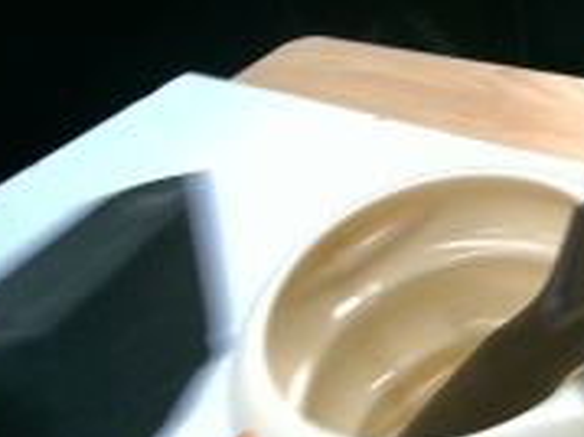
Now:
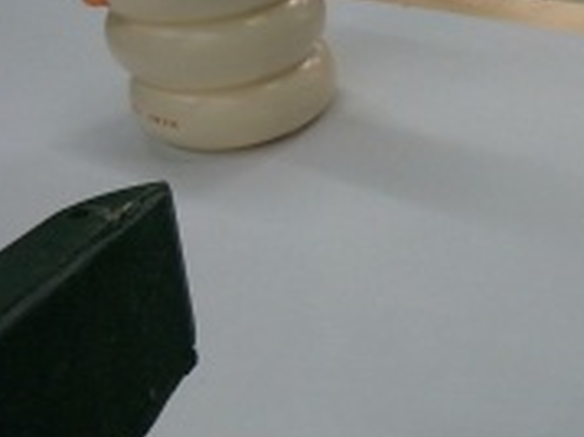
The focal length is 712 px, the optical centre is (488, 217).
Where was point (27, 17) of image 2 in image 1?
hidden
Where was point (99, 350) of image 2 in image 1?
on the gripper
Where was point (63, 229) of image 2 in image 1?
on the gripper
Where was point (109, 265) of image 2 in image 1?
on the gripper
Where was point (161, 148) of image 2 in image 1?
out of view
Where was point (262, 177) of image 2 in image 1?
out of view
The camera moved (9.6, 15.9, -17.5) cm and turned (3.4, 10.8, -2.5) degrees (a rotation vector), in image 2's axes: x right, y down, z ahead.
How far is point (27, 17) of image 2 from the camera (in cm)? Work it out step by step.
In image 1: hidden, so can't triangulate
Estimated depth ≈ 50.7 cm
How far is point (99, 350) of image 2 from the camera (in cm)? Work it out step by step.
In image 1: it moves with the camera, so can't triangulate
Estimated depth ≈ 7.3 cm
